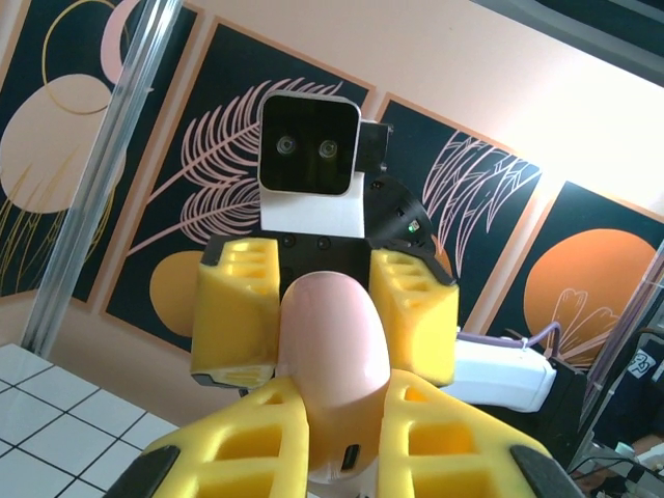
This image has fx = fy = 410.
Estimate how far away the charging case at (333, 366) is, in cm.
9.0
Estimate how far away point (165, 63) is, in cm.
77.1
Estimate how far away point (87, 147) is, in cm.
75.0
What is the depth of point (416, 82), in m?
0.748
